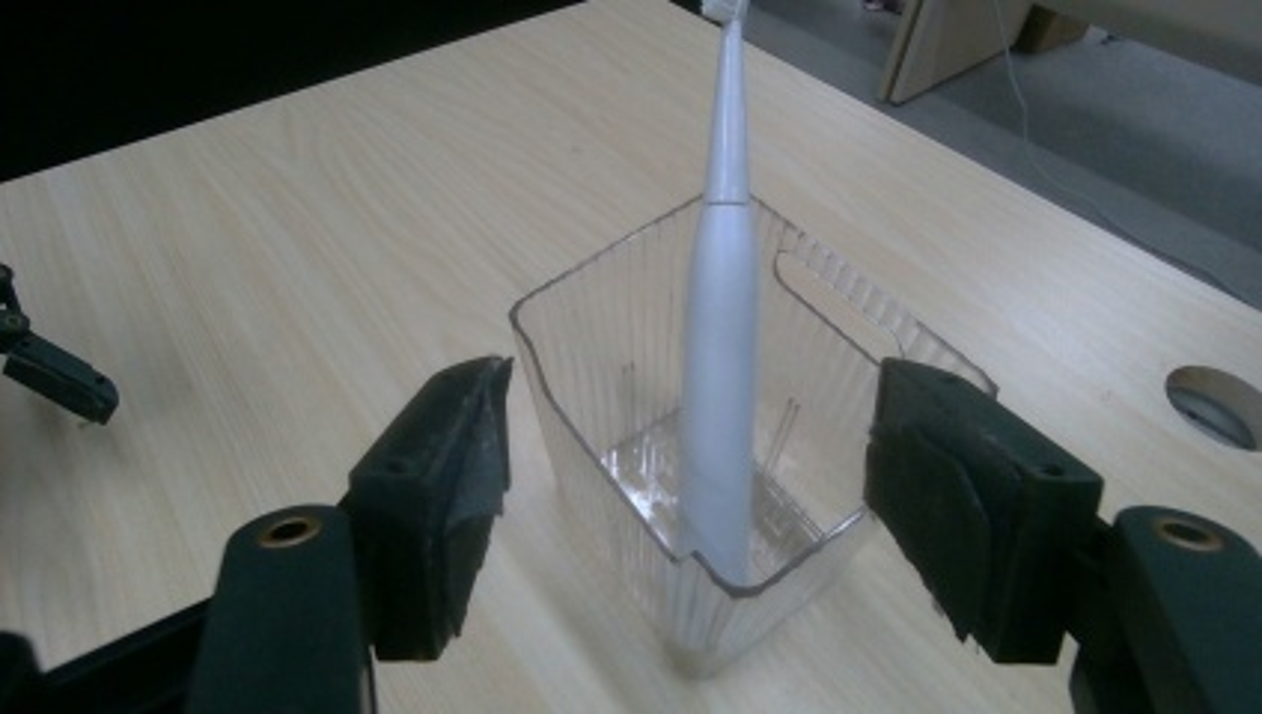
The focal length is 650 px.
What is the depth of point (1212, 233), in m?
1.31
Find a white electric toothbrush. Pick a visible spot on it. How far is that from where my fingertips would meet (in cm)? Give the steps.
Where the fingertips would meet: at (680, 394), depth ~ 11.2 cm
White electric toothbrush: at (718, 388), depth ~ 20.3 cm
Forward = object depth - fingertip depth = 20.3 - 11.2 = 9.1 cm
Right of the fingertips ~ 1.9 cm
Down from the fingertips ~ 0.3 cm
Straight-line distance = sqrt(forward**2 + right**2 + down**2) = sqrt(9.1**2 + 1.9**2 + 0.3**2) = 9.3 cm
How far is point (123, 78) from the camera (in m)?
0.50
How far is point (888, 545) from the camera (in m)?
0.26
